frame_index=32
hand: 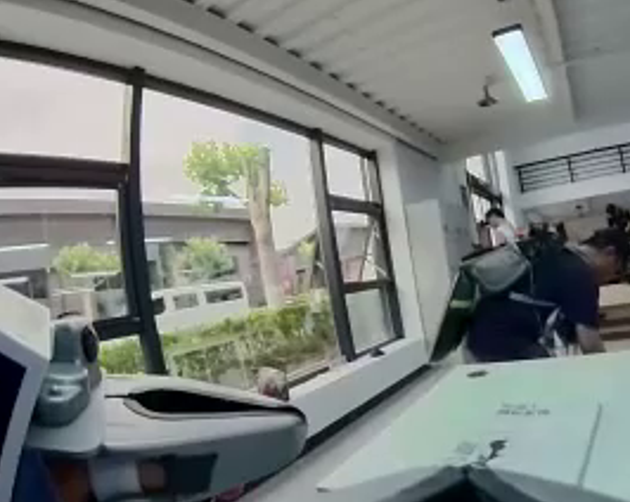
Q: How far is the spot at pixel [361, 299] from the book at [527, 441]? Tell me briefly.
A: It's about 3.37 m.
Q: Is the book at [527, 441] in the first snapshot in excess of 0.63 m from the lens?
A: no
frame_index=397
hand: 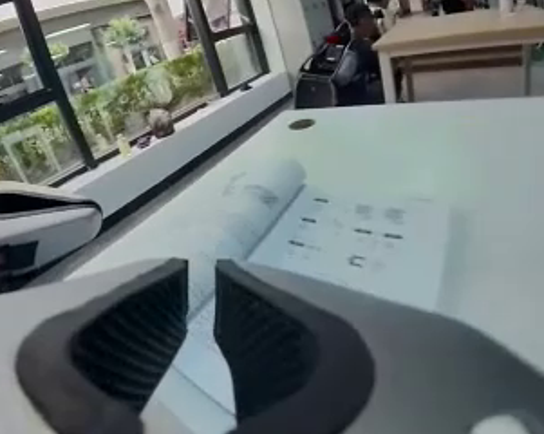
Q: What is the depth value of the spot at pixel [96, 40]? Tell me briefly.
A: Looks like 1.61 m.
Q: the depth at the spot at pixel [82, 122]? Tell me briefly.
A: It's about 1.72 m away.
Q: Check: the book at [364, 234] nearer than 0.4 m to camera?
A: yes
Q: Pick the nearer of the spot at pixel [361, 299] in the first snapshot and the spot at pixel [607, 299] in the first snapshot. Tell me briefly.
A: The spot at pixel [607, 299] in the first snapshot is closest.
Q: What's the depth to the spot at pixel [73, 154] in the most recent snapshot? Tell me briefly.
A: Close to 1.74 m.
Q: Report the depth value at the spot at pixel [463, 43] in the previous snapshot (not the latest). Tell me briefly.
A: About 2.63 m.
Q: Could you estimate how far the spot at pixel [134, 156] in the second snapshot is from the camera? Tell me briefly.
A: Looks like 1.89 m.
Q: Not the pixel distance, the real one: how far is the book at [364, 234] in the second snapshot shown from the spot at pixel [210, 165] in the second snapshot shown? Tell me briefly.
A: Approximately 2.23 m.
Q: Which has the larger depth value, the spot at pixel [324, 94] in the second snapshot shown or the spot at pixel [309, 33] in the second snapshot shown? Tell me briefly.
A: It's the spot at pixel [309, 33] in the second snapshot shown.
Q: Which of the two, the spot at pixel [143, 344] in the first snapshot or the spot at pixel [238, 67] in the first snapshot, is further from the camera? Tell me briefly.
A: It's the spot at pixel [238, 67] in the first snapshot.
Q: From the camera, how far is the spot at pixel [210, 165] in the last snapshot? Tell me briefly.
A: The depth is 2.37 m.
